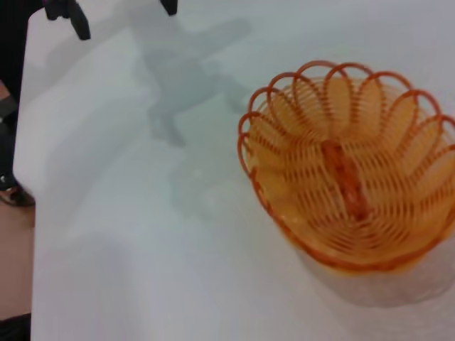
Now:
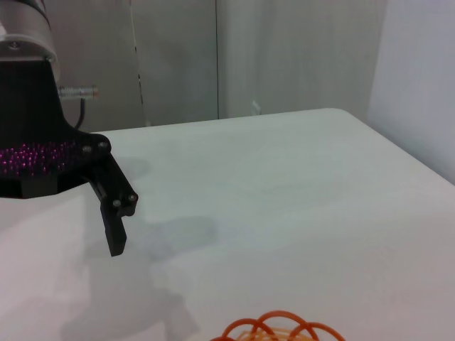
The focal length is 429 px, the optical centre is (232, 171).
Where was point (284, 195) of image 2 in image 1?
out of view
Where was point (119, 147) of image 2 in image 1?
out of view
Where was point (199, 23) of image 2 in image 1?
out of view
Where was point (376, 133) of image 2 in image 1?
out of view
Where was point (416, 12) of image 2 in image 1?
out of view
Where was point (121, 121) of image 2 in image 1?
out of view
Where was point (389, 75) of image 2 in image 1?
out of view
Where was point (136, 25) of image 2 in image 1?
out of view
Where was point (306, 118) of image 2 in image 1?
out of view
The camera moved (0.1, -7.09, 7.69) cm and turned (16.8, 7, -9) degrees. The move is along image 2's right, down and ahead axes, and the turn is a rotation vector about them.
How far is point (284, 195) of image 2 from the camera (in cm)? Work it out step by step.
In image 1: out of view, so can't triangulate
Depth ≈ 52.9 cm
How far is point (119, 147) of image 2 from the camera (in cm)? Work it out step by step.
In image 1: out of view, so can't triangulate
Depth ≈ 63.3 cm
